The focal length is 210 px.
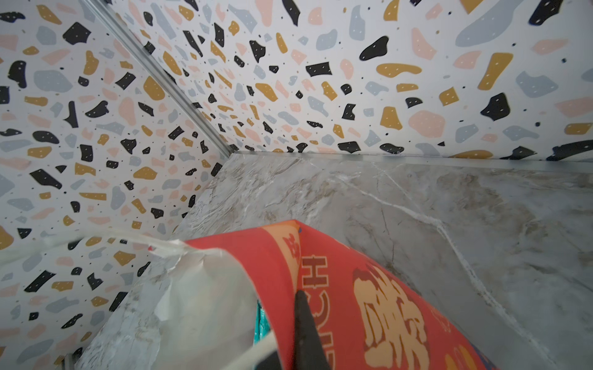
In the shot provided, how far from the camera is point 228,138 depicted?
2.635 feet

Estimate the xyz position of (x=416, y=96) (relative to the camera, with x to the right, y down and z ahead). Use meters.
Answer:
(0.213, -0.140, 0.356)

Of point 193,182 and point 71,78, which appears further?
point 193,182

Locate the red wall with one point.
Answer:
(384, 304)

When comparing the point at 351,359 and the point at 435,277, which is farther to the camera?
the point at 435,277

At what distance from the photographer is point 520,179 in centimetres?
31.1

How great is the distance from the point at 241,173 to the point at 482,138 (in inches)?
23.70

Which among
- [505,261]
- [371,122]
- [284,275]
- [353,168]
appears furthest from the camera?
[353,168]

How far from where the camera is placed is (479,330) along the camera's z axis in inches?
9.48

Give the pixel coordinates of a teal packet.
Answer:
[261, 323]

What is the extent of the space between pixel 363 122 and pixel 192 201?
661 millimetres

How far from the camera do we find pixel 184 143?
74.7cm

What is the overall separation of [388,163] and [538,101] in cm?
21.7

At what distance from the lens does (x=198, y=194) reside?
80.6 cm

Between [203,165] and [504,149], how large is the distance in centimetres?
83.9

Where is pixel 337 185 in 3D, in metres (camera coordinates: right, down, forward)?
(0.102, 0.005, 0.471)

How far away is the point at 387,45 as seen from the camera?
32.0 cm

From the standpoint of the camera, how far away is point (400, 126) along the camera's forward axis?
1.360 feet

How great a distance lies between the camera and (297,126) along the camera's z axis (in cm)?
56.0
